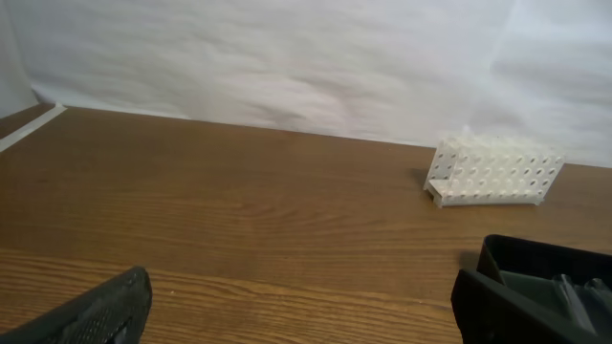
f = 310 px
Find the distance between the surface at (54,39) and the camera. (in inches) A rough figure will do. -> 23 inches
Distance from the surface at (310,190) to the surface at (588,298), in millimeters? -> 337 millimeters
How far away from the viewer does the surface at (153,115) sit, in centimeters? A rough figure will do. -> 65 centimeters
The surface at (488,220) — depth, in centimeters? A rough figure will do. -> 44 centimeters
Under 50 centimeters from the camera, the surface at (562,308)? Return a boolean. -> true
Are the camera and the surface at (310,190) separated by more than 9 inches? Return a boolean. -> true
